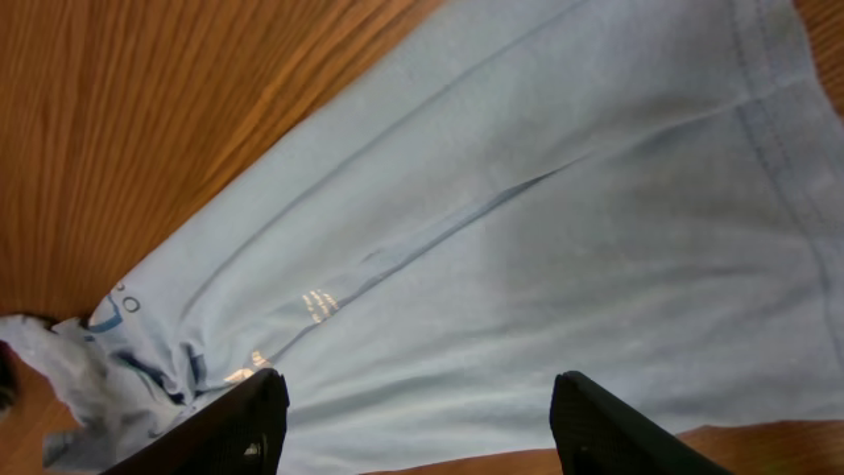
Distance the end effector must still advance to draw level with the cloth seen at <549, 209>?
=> 4.4 in in the pointing direction.
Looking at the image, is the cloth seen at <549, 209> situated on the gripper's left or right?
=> Right for the cloth seen at <549, 209>.
